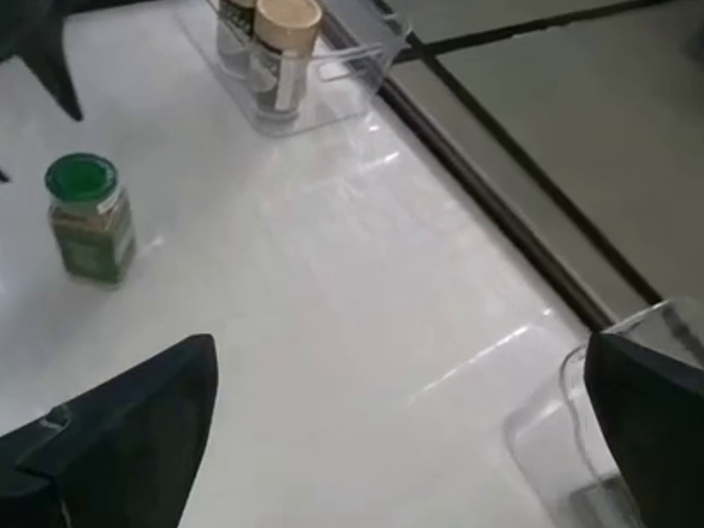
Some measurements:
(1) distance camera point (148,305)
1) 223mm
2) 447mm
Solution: 2
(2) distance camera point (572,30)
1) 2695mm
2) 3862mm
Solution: 1
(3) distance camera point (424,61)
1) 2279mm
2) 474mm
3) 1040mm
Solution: 1
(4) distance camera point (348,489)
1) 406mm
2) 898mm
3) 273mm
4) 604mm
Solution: 1
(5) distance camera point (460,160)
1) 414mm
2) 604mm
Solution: 2
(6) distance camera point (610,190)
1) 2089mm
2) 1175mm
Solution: 1
